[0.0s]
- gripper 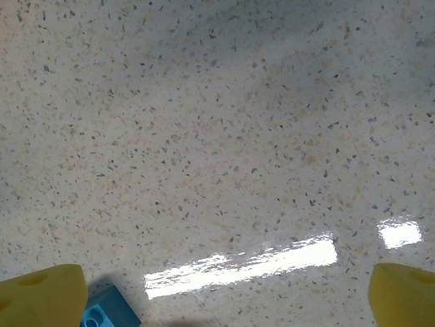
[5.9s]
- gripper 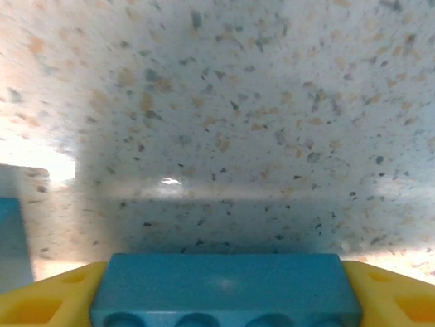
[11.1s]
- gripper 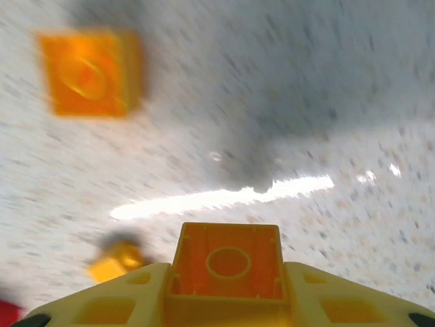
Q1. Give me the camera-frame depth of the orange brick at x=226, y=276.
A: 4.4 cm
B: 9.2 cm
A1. B

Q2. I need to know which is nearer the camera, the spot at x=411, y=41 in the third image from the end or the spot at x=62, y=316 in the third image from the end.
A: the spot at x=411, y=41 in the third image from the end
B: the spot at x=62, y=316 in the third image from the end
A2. B

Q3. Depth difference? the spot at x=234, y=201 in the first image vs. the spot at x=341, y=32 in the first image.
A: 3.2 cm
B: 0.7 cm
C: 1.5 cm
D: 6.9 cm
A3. A

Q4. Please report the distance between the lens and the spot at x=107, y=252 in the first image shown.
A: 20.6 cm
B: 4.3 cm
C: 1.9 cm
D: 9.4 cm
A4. A

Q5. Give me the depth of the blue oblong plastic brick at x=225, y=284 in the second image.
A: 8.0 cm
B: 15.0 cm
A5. A

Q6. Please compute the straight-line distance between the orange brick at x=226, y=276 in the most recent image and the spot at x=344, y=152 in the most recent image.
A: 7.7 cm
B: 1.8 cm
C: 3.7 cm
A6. A

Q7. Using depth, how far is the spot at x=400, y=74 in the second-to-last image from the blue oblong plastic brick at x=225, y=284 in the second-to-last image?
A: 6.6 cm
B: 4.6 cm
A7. A

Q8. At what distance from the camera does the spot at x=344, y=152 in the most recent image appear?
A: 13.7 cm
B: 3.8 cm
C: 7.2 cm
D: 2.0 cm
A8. A

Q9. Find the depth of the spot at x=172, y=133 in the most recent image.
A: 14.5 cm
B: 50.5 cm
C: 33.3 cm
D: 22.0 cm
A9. A

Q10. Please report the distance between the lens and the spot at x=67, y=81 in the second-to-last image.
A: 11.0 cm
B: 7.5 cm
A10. B

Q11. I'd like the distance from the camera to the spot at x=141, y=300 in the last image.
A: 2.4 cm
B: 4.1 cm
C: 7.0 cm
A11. C

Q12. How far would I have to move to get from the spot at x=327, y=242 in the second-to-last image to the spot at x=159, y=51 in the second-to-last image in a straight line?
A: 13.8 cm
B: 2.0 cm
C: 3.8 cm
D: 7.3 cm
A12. D

